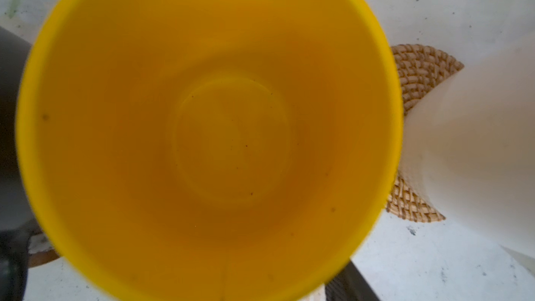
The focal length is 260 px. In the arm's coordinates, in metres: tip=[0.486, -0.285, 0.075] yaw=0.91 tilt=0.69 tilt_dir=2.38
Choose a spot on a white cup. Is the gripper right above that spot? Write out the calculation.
White cup: pixel (500, 152)
Where the gripper would land: (262, 262)
Error right in the image ≈ 0.072 m
Error up in the image ≈ 0.036 m
Image right, in the arm's axes = (cos(yaw), sin(yaw)) = (cos(0.91), sin(0.91)) = (0.614, 0.790)
Image up, in the arm's axes = (-sin(yaw), cos(yaw)) = (-0.790, 0.614)
Move = error right · image right + error up · image up = 0.072 · (0.614, 0.790) + 0.036 · (-0.790, 0.614) = (0.016, 0.079) m
New position = tip + move = (0.486, -0.285) + (0.016, 0.079) = (0.502, -0.206) m
Length of the move = √(0.016² + 0.079²) = 0.081 m
Lined up (within 0.02 m)? 0.081 ≥ 0.02, so no
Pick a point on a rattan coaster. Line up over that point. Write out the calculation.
Rattan coaster: pixel (418, 73)
Where the gripper would land: (262, 262)
Error right in the image ≈ 0.109 m
Error up in the image ≈ 0.091 m
Image right, in the arm's axes = (cos(yaw), sin(yaw)) = (cos(0.91), sin(0.91)) = (0.614, 0.790)
Image up, in the arm's axes = (-sin(yaw), cos(yaw)) = (-0.790, 0.614)
Move = error right · image right + error up · image up = 0.109 · (0.614, 0.790) + 0.091 · (-0.790, 0.614) = (-0.005, 0.142) m
New position = tip + move = (0.486, -0.285) + (-0.005, 0.142) = (0.481, -0.143) m
Length of the move = √((-0.005)² + 0.142²) = 0.142 m
Lined up before the move (within 0.02 m)? 0.142 ≥ 0.02, so no
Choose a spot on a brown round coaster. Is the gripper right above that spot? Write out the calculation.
Brown round coaster: pixel (40, 256)
Where the gripper would land: (262, 262)
Error right in the image ≈ -0.109 m
Error up in the image ≈ -0.008 m (measured parallel to the ground, though from here the point appears above the landing spot)
Image right, in the arm's axes = (cos(yaw), sin(yaw)) = (cos(0.91), sin(0.91)) = (0.614, 0.790)
Image up, in the arm's axes = (-sin(yaw), cos(yaw)) = (-0.790, 0.614)
Move = error right · image right + error up · image up = -0.109 · (0.614, 0.790) + (-0.008) · (-0.790, 0.614) = (-0.061, -0.091) m
New position = tip + move = (0.486, -0.285) + (-0.061, -0.091) = (0.425, -0.376) m
Length of the move = √((-0.061)² + (-0.091)²) = 0.110 m
Lined up (within 0.02 m)? 0.110 ≥ 0.02, so no
